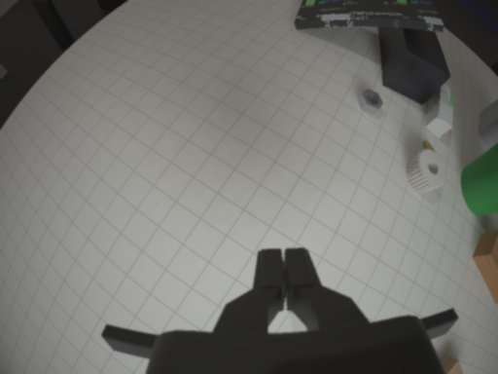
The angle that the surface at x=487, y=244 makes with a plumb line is 0°.
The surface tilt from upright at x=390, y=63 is 0°.
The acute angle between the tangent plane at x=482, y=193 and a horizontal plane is 84°.
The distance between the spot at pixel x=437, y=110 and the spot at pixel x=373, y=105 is 0.07 m.
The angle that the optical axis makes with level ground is 73°.
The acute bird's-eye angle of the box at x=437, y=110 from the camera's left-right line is 58°.
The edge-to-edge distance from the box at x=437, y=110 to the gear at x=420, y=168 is 0.04 m.
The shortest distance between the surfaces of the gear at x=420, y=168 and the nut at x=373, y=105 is 0.05 m.
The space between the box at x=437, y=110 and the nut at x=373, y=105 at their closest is 0.06 m.
